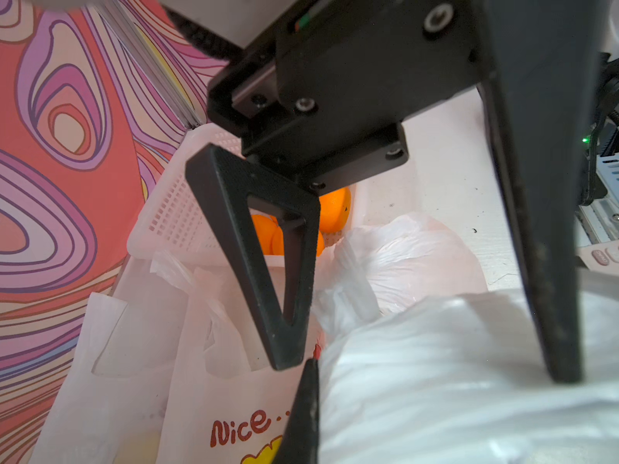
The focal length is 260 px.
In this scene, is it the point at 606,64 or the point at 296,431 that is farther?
the point at 606,64

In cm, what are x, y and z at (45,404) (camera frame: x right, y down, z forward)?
(-42.2, 25.8, 43.4)

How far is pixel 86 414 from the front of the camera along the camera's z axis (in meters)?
0.37

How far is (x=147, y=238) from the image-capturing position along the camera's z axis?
0.41 metres

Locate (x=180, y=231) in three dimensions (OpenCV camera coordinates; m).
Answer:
(-0.225, -0.001, 0.463)

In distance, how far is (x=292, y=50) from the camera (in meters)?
0.07

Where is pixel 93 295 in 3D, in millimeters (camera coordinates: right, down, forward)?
(-367, 101, 456)

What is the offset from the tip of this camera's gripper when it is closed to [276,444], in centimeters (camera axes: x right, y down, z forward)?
(-3.9, 17.2, 19.8)

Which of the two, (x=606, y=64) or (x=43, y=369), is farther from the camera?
(x=43, y=369)

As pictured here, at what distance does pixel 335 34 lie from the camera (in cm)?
6.7

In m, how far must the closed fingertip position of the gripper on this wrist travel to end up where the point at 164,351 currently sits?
0.40

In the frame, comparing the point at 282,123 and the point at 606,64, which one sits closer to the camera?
the point at 282,123

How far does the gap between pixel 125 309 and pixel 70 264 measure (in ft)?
0.42

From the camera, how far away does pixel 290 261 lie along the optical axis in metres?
0.12

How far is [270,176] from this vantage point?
0.11m

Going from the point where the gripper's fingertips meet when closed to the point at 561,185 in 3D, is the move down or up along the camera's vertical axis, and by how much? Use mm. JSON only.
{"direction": "up", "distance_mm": 58}

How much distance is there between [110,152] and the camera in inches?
22.13

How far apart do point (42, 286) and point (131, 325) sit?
0.505 ft

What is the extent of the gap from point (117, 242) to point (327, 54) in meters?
0.64

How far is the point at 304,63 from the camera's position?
0.238 ft

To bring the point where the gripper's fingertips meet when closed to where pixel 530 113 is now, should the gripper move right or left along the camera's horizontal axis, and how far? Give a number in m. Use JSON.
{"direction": "right", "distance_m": 0.039}

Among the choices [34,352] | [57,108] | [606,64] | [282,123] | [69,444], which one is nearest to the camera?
[282,123]

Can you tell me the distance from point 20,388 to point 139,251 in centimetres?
27.2

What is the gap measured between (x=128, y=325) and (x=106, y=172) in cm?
30.4

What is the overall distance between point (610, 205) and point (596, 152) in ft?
0.27

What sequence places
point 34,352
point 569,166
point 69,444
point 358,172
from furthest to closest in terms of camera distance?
point 34,352, point 69,444, point 358,172, point 569,166

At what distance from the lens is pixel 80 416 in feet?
1.21
